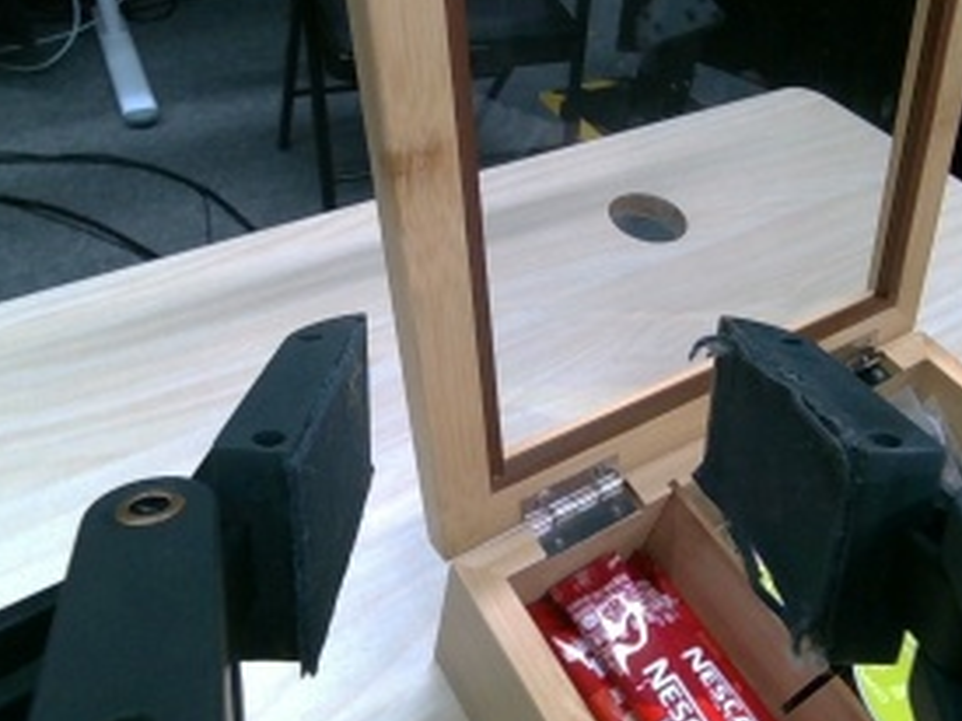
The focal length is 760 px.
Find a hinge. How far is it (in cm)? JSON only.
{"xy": [589, 502], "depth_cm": 24.4}
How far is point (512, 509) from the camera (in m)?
0.234
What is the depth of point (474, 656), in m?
0.236
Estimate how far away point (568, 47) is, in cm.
19.1
